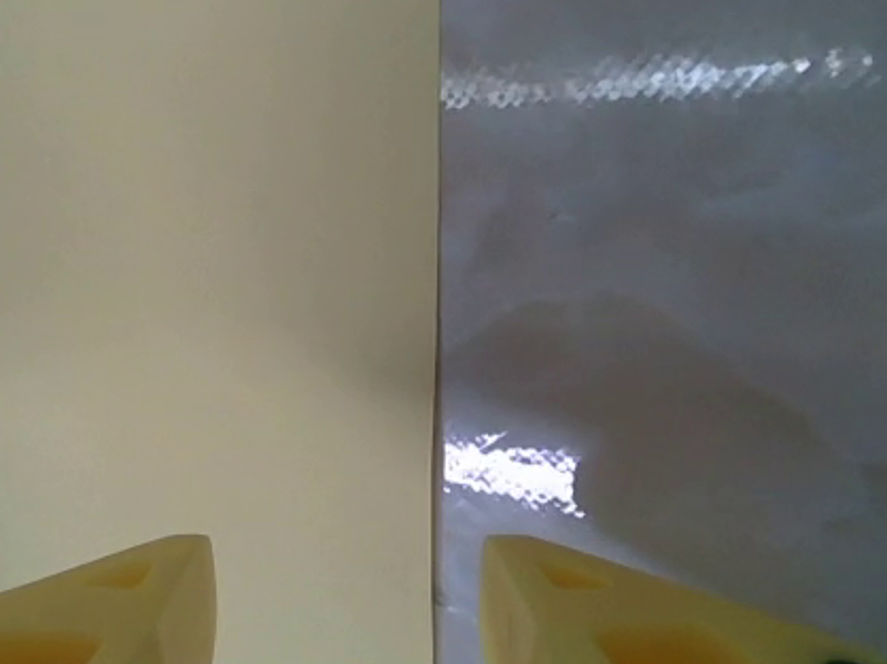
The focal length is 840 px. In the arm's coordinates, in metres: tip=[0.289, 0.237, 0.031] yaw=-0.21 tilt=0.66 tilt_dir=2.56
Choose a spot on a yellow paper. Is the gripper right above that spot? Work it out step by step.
Yellow paper: at (54, 206)
Spot straight below the gripper: (446, 493)
Gap right in the image ≈ -0.074 m
Gap up in the image ≈ 0.032 m
Image right, in the arm's axes = (cos(yaw), sin(yaw)) = (cos(-0.21), sin(-0.21)) = (0.978, -0.208)
Image up, in the arm's axes = (-sin(yaw), cos(yaw)) = (0.208, 0.978)
Move = gap right × image right + gap up × image up = -0.074 × (0.978, -0.208) + 0.032 × (0.208, 0.978) = (-0.066, 0.047) m
Goal = tip + move = (0.289, 0.237) + (-0.066, 0.047) = (0.223, 0.284) m
Length of the move = √((-0.066)² + 0.047²) = 0.081 m
Lined up (within 0.02 m)? 0.081 ≥ 0.02, so no
